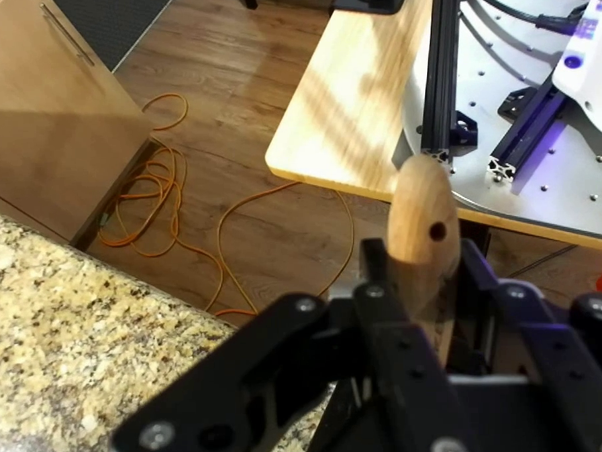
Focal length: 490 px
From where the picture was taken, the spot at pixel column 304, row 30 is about 1.87 m away.
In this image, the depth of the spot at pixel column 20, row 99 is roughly 1.27 m.
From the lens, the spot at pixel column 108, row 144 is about 1.56 m away.
